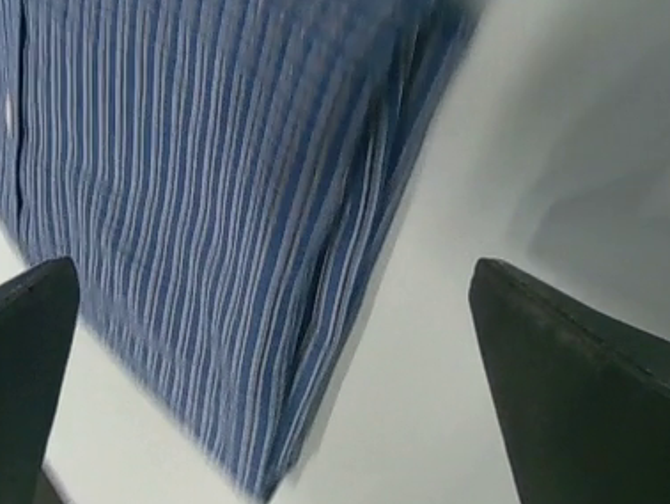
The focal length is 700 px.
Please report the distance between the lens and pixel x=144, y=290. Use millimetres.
253 mm.

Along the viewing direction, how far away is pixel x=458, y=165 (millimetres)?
172 mm.

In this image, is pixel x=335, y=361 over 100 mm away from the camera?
Yep.

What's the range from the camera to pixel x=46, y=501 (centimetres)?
53.2 cm.

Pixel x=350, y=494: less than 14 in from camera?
Yep.

